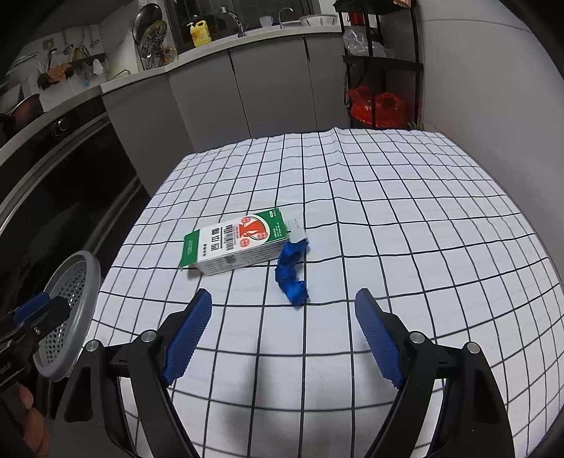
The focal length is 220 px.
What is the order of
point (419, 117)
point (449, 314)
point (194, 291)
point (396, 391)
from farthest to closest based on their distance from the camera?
point (419, 117), point (194, 291), point (449, 314), point (396, 391)

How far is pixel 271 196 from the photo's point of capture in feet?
1.013

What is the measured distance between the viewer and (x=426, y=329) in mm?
147

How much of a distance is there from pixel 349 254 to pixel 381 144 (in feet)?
0.956

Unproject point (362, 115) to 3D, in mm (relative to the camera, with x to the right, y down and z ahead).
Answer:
(302, -475, 689)

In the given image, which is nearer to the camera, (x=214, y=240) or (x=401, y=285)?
(x=401, y=285)

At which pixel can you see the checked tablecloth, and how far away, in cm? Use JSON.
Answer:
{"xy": [405, 218], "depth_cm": 23.6}

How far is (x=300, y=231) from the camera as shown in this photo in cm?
24.4

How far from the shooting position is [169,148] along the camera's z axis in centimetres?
87.6

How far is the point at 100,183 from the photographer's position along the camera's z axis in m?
0.493

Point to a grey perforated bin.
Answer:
[75,282]

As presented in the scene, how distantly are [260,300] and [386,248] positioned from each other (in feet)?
0.463

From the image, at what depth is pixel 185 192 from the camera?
37.0cm

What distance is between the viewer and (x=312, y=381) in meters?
0.141

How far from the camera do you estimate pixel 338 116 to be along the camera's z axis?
0.941m

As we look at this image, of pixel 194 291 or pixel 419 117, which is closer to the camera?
pixel 194 291

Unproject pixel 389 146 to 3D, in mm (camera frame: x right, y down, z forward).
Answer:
(210, -185, 364)

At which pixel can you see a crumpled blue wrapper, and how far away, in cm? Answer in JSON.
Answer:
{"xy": [292, 273], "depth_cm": 19.5}

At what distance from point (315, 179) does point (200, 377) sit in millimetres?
294

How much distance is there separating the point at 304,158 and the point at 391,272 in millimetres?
261
